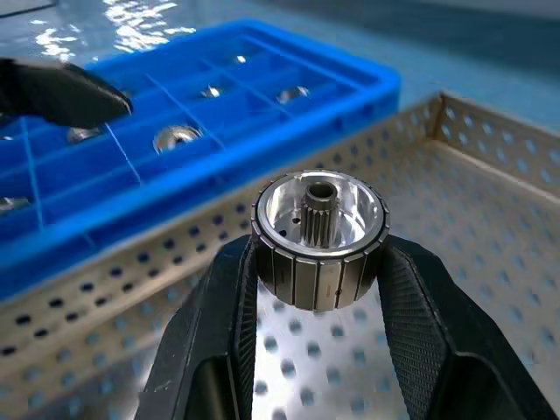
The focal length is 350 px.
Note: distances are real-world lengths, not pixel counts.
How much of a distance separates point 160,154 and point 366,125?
141 mm

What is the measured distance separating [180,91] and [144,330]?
8.80 inches

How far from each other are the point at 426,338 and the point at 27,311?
0.591 ft

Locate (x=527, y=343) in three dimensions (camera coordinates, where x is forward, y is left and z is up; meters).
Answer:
(0.157, -0.116, -0.061)

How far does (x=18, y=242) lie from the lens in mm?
156

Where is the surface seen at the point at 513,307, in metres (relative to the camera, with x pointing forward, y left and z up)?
(0.170, -0.119, -0.048)

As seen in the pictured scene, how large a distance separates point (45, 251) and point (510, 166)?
0.928 ft

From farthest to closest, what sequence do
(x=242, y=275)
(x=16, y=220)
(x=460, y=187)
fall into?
(x=460, y=187), (x=16, y=220), (x=242, y=275)

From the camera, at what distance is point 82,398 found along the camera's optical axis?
159 mm

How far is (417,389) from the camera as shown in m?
0.07

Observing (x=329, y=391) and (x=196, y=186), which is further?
(x=196, y=186)

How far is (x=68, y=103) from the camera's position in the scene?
5.61 inches

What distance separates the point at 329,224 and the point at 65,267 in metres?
0.14

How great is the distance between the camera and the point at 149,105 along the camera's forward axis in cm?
30.8

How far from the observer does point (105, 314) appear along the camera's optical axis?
188mm

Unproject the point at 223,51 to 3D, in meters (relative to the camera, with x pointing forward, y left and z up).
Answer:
(0.371, 0.056, 0.174)

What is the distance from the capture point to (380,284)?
0.09 m

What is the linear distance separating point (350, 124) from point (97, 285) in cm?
17.9

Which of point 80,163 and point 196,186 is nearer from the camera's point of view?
point 196,186

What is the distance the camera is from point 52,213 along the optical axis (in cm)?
20.9

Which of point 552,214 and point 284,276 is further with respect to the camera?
point 552,214

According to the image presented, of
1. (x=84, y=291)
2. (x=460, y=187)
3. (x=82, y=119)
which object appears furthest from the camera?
(x=460, y=187)

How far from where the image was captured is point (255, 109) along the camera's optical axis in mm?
293
